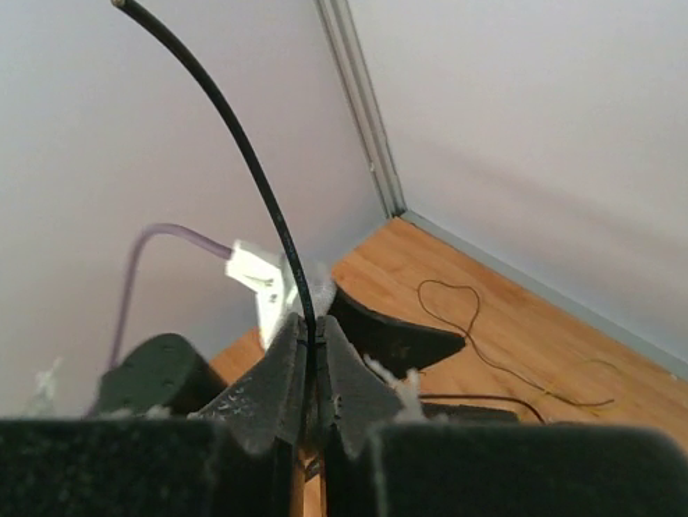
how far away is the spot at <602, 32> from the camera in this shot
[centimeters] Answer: Approximately 46.1 centimeters.
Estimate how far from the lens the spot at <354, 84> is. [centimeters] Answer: Approximately 81.7 centimeters.
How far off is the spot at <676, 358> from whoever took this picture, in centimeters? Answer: Approximately 63.4 centimeters.
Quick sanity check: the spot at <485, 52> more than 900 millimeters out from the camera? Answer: No.
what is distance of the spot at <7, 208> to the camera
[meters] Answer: Approximately 0.604 meters.
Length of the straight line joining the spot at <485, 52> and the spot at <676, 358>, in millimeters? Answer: Approximately 409 millimeters.
